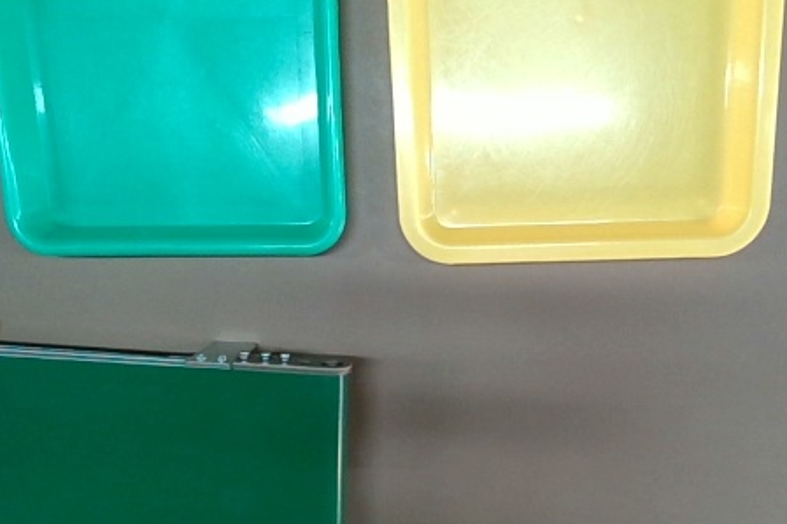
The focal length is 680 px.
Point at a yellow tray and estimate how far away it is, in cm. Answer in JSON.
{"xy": [584, 67], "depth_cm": 48.6}
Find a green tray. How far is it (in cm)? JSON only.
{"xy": [160, 51], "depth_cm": 49.2}
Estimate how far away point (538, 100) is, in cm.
49.2
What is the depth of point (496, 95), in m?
0.492
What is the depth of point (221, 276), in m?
0.528
